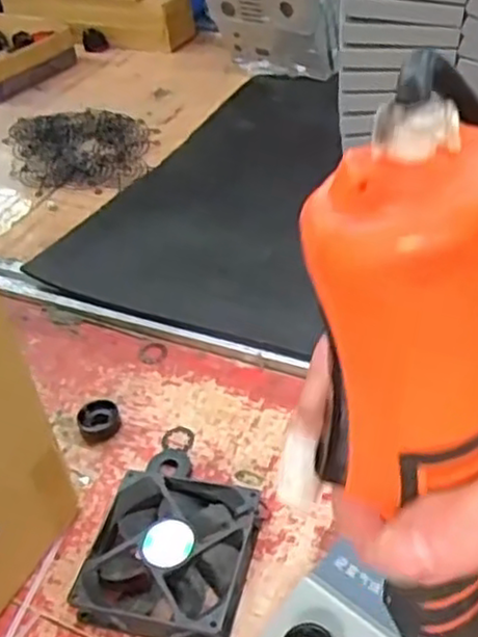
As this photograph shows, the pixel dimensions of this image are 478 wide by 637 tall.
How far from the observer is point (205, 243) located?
71.9 cm

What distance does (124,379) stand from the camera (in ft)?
1.973

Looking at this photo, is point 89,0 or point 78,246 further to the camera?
point 89,0

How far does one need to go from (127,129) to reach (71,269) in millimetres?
320

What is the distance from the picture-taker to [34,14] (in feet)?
4.369

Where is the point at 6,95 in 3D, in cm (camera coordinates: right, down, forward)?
(-34.1, -32.9, 108.9)

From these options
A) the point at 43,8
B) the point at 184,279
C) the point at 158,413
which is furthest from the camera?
the point at 43,8

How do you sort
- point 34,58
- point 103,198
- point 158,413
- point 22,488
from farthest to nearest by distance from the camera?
point 34,58 > point 103,198 > point 158,413 > point 22,488

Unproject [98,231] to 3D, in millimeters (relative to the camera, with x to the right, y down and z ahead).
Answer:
(-141, -89, 748)

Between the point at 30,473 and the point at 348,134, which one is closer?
the point at 30,473

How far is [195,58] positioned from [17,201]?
17.15 inches

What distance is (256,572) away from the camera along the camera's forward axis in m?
0.449

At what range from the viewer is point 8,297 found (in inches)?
27.75

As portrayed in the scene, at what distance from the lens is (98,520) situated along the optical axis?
503 millimetres

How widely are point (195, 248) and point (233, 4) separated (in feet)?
1.462

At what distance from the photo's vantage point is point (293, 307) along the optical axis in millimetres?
622

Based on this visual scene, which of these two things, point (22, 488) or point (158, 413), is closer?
point (22, 488)

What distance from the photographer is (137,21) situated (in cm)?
118.8

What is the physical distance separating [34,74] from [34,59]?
0.023m

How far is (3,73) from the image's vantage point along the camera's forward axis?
1.074m

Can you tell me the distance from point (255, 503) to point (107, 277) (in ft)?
0.946

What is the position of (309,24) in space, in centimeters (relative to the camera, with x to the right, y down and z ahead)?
(9.1, -38.2, 93.0)

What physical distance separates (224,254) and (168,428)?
21.2 cm
